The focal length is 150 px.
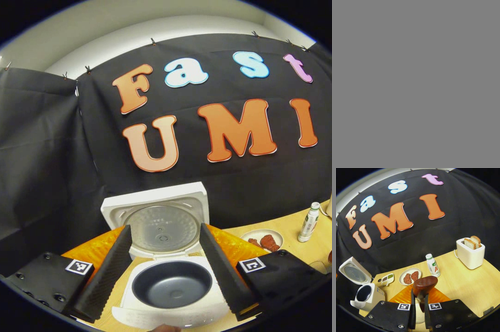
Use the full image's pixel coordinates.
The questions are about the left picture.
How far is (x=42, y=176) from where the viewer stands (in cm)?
55.9

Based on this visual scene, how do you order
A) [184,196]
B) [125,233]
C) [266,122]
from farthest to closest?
[266,122] → [184,196] → [125,233]

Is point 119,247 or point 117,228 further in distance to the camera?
point 117,228

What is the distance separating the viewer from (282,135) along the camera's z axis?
52.2cm

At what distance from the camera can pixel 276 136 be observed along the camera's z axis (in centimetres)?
53.5

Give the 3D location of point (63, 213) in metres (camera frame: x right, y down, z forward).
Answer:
(-0.558, 0.295, 0.625)

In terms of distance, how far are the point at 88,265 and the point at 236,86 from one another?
2.748ft

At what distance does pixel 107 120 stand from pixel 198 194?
2.984 feet

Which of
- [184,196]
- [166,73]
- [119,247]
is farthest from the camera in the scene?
[166,73]

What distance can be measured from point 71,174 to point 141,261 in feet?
2.24

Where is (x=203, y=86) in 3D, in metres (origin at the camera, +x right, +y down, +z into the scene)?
(0.198, -0.466, 0.649)

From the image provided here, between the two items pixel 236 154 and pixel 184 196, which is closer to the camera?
pixel 184 196

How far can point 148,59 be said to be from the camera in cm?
72.9

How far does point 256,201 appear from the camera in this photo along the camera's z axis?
607 millimetres

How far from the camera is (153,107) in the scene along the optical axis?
31.03 inches

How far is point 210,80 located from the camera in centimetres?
62.8

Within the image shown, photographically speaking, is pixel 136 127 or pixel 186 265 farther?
pixel 136 127

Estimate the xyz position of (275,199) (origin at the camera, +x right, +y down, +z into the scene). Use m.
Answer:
(0.548, 0.189, 0.572)

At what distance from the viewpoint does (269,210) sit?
59.0 centimetres

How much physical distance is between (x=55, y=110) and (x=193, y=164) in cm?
97.6

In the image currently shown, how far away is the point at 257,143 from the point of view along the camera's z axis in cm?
57.7

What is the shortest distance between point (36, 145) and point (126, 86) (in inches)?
27.57

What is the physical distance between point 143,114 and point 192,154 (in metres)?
0.40
